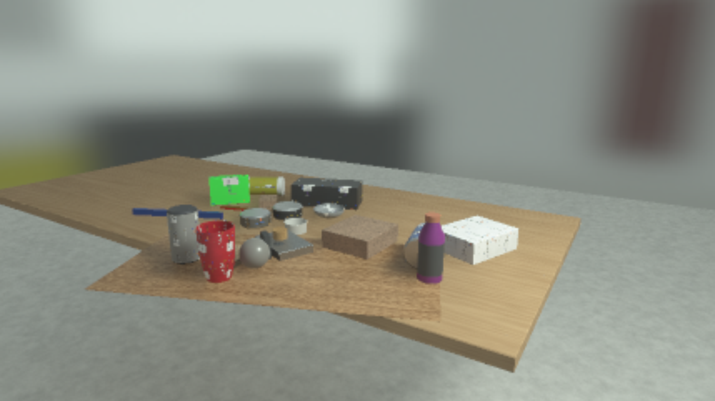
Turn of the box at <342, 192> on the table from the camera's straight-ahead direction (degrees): 80
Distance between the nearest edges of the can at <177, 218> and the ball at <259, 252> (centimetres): 10.6
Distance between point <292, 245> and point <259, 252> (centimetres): 12.5
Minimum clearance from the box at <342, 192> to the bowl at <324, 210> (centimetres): 2.4
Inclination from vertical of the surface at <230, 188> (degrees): 0
